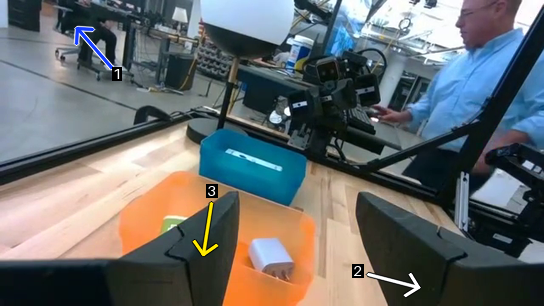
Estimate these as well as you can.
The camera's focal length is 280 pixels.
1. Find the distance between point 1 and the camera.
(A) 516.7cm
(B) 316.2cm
(B) 316.2cm
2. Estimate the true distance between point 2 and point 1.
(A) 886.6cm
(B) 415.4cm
(B) 415.4cm
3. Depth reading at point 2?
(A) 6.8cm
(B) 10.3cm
(A) 6.8cm
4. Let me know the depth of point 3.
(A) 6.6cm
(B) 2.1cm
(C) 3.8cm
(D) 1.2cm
(A) 6.6cm
